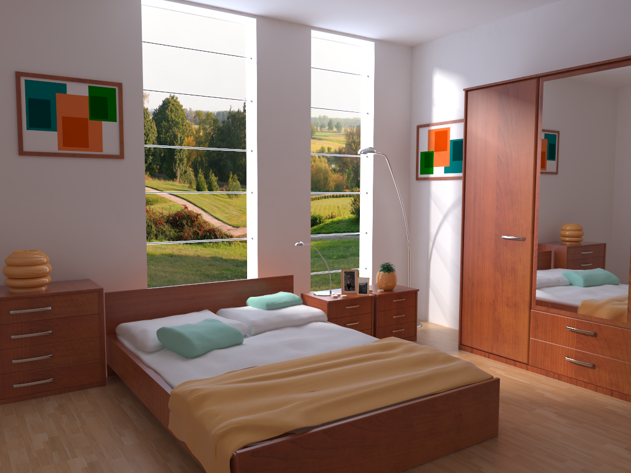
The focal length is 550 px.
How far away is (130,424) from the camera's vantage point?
2862 mm

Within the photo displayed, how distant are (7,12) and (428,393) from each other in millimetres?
3299

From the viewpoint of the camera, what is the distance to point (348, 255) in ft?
22.9

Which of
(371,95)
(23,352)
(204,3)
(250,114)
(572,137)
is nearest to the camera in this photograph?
(23,352)

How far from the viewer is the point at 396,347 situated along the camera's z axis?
3076mm

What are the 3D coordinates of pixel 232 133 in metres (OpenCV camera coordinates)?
(-0.97, -1.20, 6.39)

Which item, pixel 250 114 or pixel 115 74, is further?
pixel 250 114

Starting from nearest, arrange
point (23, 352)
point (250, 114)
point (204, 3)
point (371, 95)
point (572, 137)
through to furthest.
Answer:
point (23, 352) → point (572, 137) → point (204, 3) → point (250, 114) → point (371, 95)

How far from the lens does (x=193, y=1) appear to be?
397 centimetres

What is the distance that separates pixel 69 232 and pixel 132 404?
1253 mm

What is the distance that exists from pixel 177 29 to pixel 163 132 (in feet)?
3.76

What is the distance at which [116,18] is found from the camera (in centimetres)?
370

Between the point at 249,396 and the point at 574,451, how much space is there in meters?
1.55

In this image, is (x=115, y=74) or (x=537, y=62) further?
(x=537, y=62)

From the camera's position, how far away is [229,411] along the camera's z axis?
223cm

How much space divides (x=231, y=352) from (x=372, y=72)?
3.04 m

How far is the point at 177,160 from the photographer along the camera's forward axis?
20.1 feet

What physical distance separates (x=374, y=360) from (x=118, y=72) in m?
2.57

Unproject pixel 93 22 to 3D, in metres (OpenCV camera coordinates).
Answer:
(-1.47, -1.42, 3.62)

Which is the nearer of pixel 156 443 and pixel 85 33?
pixel 156 443

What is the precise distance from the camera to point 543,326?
143 inches

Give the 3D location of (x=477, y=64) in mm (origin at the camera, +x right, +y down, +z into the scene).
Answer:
(1349, -1432, 4559)

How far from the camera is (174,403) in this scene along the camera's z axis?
8.02 ft
